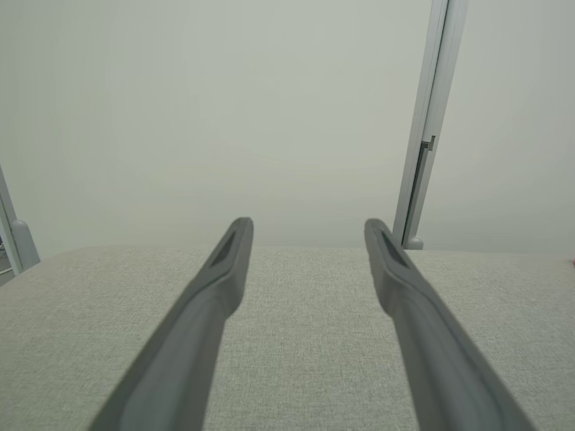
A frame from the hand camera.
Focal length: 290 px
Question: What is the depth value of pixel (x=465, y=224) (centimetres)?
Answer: 71.8

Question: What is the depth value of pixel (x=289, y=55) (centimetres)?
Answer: 59.5

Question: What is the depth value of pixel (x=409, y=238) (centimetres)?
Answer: 74.5

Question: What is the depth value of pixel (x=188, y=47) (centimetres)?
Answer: 60.8

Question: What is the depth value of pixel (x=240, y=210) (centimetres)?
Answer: 75.0

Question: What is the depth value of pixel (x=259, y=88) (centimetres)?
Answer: 62.8

